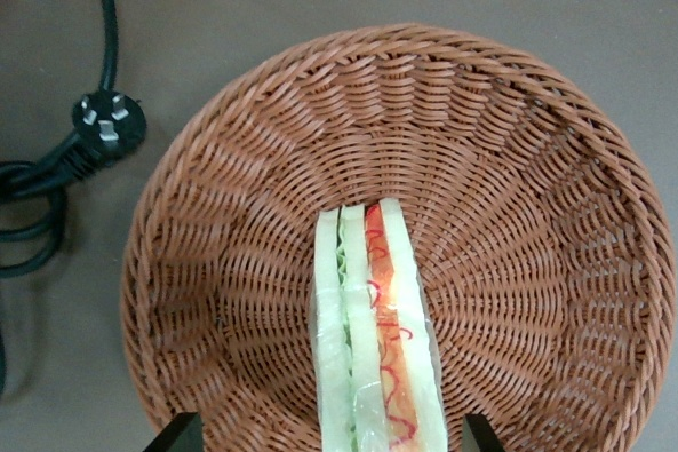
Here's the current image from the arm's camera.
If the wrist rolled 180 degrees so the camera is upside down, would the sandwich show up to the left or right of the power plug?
left
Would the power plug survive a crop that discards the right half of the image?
yes
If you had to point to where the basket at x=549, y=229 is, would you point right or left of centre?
right
